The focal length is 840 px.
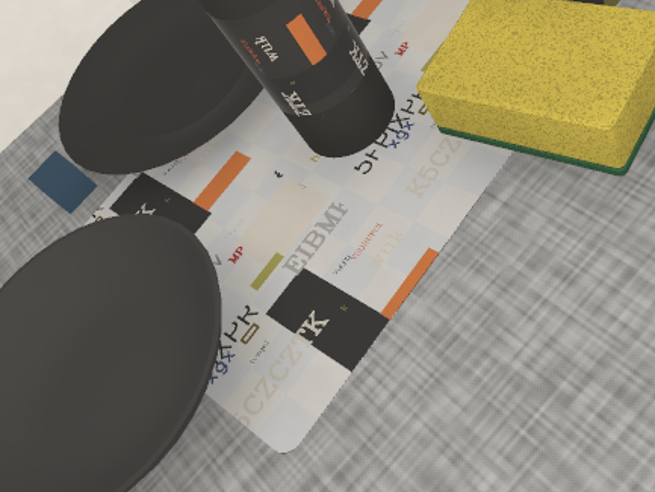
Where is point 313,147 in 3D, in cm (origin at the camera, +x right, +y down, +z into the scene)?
(-0.8, -5.8, 49.5)

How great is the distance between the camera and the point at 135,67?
627mm

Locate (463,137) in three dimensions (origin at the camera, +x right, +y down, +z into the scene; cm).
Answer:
(7.4, -6.0, 45.4)

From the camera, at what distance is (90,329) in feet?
1.651

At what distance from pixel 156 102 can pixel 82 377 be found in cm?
20.5

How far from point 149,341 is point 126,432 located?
5.2cm

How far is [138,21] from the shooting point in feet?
2.103

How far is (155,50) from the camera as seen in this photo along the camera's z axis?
62.7 centimetres

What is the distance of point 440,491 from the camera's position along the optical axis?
36.3 cm

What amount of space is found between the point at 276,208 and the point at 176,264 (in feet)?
0.213

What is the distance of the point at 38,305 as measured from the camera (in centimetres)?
50.9

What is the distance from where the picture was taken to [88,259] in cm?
50.6

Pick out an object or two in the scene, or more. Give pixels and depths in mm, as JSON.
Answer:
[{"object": "sponge", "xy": [552, 77], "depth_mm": 399}, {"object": "bowl", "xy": [79, 374], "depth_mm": 488}, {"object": "plate", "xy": [153, 87], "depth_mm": 604}, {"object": "block", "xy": [62, 182], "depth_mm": 562}]

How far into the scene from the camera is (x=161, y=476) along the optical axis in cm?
43.3
